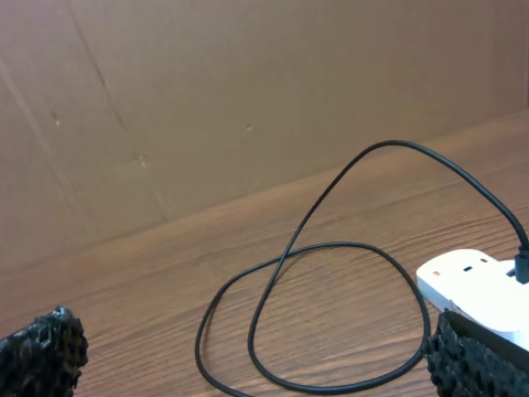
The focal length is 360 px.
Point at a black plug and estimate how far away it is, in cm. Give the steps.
Position in the image: (528, 257)
Edges: (526, 248), (526, 282)
Size in the image = 282 − 248 = 34 px
True size ≈ 2.4 cm
Distance from the camera = focal length × true size ÷ size in the image = 360 × 2.4 ÷ 34 = 25.4 cm
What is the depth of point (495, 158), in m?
0.482
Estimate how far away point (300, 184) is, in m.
0.606
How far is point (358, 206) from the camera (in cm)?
48.8
